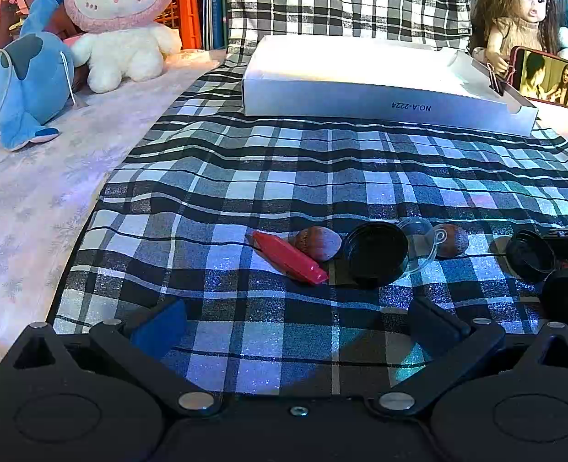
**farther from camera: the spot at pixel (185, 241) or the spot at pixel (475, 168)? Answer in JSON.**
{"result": "spot at pixel (475, 168)"}

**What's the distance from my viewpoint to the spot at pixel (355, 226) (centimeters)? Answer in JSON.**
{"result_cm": 19.0}

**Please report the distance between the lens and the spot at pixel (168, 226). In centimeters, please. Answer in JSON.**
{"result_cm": 18.8}

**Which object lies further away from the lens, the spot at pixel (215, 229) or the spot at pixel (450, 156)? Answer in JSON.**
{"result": "spot at pixel (450, 156)"}

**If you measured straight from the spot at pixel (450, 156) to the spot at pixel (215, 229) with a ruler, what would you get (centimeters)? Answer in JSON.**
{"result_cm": 18.6}

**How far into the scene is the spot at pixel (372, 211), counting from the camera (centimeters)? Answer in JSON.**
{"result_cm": 19.9}

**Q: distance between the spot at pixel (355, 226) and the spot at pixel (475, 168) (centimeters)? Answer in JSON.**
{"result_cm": 12.3}

